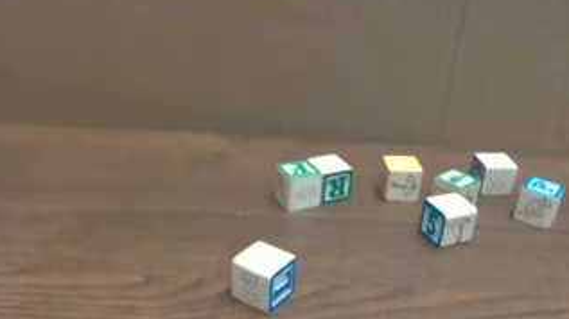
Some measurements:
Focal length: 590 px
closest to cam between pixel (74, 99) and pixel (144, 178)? pixel (144, 178)
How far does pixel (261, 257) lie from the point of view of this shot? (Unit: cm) 37.1 cm
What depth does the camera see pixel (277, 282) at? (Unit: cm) 36.2 cm
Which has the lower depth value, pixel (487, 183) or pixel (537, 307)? pixel (537, 307)
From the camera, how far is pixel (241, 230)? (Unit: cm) 45.5 cm
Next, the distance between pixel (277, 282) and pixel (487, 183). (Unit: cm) 25.0 cm
